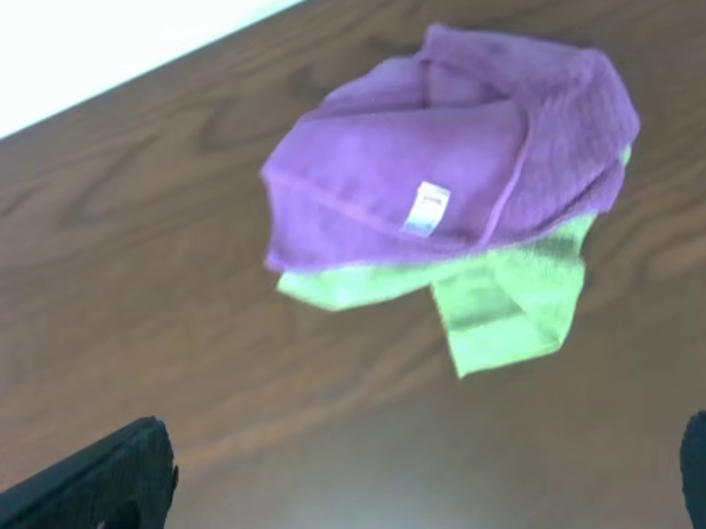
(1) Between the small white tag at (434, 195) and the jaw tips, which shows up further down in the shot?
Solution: the jaw tips
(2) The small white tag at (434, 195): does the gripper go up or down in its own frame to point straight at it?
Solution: down
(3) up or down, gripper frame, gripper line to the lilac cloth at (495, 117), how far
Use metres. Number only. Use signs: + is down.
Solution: -0.016
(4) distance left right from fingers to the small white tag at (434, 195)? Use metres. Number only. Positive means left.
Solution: -0.009
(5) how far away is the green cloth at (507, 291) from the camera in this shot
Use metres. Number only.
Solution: 0.362
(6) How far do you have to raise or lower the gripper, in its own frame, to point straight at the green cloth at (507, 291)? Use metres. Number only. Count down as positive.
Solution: 0.096
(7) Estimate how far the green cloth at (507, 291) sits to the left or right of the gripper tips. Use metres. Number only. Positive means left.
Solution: -0.060
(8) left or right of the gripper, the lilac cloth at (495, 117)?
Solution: right
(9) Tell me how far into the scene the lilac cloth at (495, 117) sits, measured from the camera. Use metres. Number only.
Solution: 0.338
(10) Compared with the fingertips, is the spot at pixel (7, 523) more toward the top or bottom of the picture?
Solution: bottom
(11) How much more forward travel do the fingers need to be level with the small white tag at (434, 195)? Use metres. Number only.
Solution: 0.267
